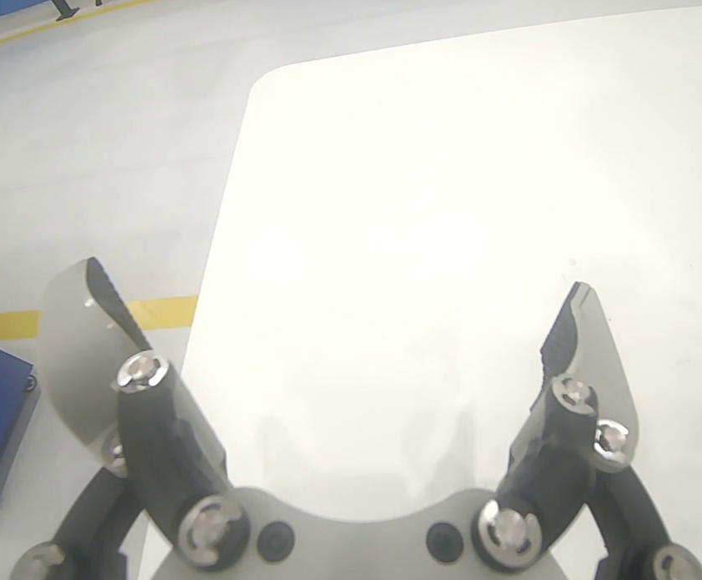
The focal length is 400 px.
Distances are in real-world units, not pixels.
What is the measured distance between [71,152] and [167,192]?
0.722m

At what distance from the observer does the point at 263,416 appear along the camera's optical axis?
0.928 feet

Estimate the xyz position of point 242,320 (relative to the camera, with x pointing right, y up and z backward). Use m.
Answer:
(-0.087, -0.025, -0.326)

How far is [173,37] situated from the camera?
2257 mm

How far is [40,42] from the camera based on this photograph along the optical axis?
272.8cm

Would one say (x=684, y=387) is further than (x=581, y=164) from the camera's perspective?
No

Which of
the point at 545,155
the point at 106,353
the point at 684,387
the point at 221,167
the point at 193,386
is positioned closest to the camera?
the point at 106,353

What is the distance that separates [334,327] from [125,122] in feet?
6.717

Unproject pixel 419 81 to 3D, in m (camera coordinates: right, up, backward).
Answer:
(0.080, 0.244, -0.449)

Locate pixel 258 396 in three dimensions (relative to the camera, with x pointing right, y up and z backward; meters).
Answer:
(-0.065, -0.076, -0.290)

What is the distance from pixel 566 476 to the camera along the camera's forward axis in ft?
0.238

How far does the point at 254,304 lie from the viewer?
0.332 meters

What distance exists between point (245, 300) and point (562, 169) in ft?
0.984

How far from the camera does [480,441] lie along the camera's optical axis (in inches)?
9.69

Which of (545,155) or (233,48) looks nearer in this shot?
(545,155)

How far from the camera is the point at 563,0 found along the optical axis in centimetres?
164.6

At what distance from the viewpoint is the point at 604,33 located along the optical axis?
434mm

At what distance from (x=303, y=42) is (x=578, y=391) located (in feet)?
7.312

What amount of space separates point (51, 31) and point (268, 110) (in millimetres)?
3582

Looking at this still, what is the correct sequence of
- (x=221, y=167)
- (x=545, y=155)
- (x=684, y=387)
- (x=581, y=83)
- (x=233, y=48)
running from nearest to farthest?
(x=684, y=387)
(x=545, y=155)
(x=581, y=83)
(x=221, y=167)
(x=233, y=48)

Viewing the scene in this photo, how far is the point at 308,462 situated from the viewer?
0.857 ft

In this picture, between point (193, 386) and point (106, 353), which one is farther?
point (193, 386)

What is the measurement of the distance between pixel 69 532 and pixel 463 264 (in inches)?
11.19
